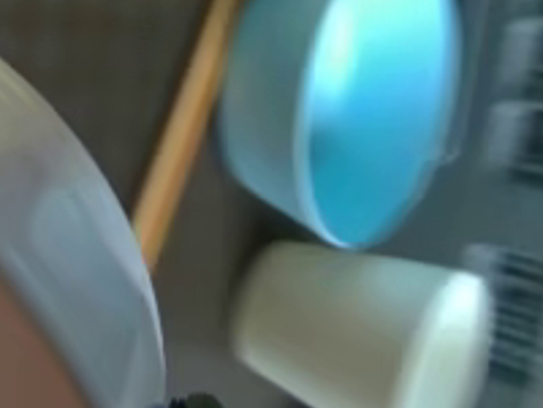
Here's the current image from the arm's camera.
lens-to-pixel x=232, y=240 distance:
37.1 cm
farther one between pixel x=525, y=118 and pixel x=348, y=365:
pixel x=525, y=118
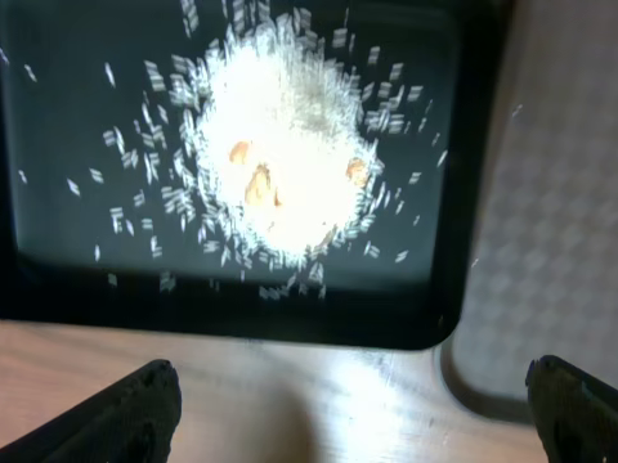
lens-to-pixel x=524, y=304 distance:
24.6 cm
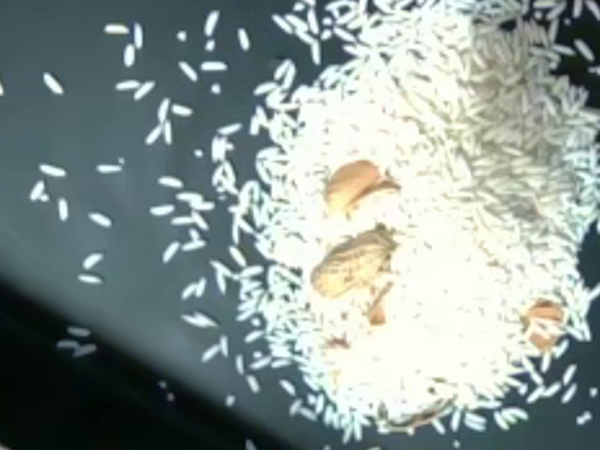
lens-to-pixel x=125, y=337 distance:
24.8 cm
